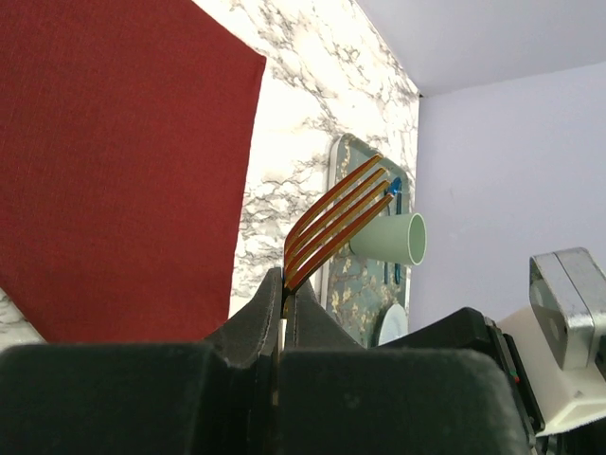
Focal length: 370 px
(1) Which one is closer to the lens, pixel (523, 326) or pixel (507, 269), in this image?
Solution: pixel (523, 326)
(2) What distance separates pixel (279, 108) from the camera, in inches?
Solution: 18.6 inches
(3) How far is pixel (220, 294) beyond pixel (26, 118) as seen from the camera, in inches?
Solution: 5.5 inches
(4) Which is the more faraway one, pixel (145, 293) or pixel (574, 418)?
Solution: pixel (145, 293)
